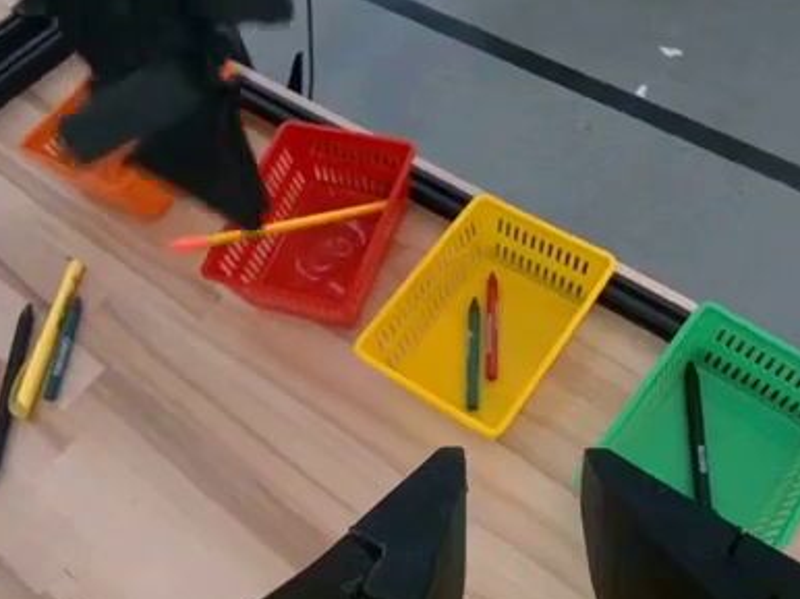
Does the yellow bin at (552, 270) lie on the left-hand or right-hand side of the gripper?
right
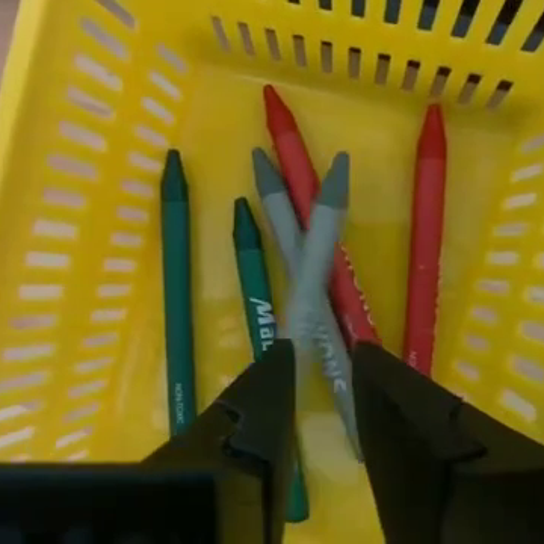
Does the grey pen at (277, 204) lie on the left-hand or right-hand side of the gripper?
left
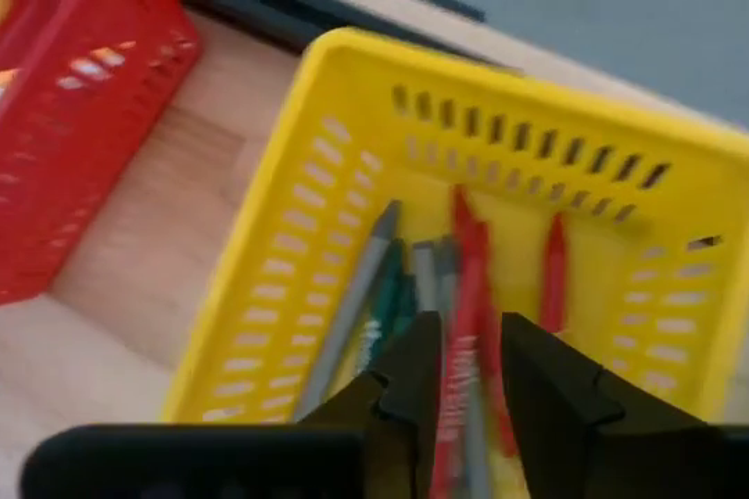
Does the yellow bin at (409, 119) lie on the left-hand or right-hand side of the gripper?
left
